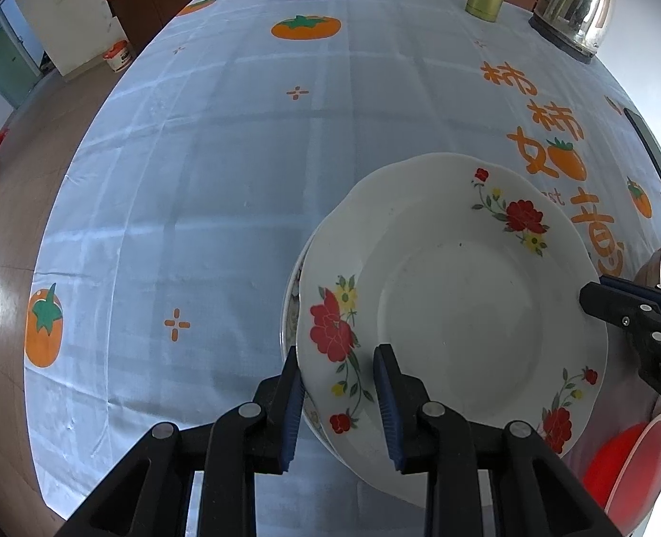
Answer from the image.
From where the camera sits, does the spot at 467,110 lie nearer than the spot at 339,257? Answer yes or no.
No.
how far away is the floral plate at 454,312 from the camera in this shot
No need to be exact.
6 inches.
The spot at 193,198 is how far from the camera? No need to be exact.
8 inches.
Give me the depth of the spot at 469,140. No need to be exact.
8 inches.
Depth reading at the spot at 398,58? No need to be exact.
10 inches.
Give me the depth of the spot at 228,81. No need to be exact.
10 inches.
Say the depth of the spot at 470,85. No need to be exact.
9 inches.
